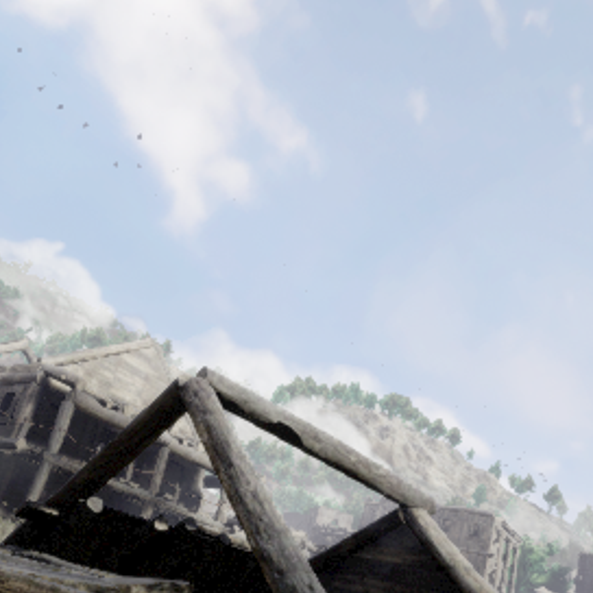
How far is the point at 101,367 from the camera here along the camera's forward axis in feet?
91.5

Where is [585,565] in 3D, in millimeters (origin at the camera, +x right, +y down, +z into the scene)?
(26390, 24714, 59022)

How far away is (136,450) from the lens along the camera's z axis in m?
10.7

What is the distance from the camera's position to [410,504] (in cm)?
1196

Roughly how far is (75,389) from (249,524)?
18371mm

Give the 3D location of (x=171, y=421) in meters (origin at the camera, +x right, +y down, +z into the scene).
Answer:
(-1.83, 1.94, 10.45)

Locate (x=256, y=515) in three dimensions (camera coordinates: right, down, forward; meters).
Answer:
(-0.41, 2.37, 7.24)

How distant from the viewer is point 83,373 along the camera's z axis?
89.5ft

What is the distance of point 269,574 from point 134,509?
23.3 meters

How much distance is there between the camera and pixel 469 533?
47.0 metres

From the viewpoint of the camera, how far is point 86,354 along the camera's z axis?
27.2 m

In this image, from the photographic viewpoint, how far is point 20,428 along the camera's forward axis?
22118mm

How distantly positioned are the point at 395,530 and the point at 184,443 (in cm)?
1709

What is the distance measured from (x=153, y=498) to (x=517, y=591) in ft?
149

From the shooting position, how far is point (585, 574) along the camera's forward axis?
58.6 m

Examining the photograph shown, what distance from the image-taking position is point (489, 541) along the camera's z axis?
46040 mm
